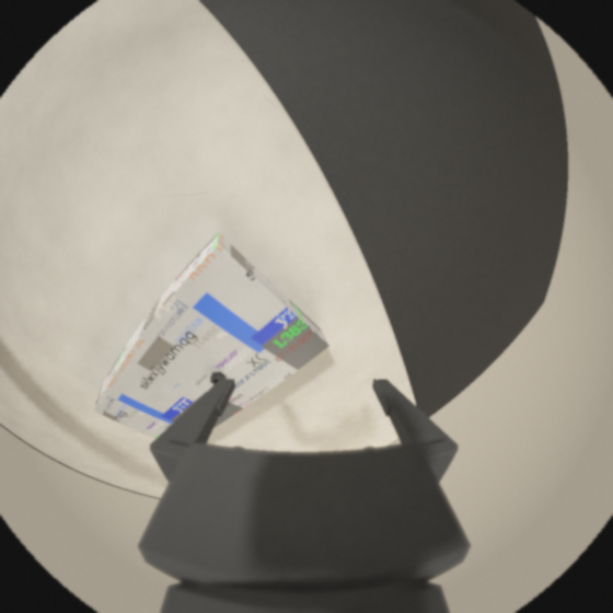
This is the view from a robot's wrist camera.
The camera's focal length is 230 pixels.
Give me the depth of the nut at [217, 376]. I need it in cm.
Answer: In camera coordinates, the nut at [217, 376] has a depth of 14.0 cm.
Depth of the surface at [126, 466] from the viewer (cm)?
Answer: The distance between the lens and the surface at [126, 466] is 23.3 cm.
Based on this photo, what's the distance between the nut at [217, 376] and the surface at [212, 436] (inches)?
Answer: The vector from the nut at [217, 376] to the surface at [212, 436] has a length of 5.8 in.
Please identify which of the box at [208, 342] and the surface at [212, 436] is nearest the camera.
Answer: In the depth comparison of the box at [208, 342] and the surface at [212, 436], the closer one is the box at [208, 342].
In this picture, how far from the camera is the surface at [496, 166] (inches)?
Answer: In camera coordinates, the surface at [496, 166] has a depth of 41.2 in.
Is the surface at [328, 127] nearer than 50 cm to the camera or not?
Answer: No
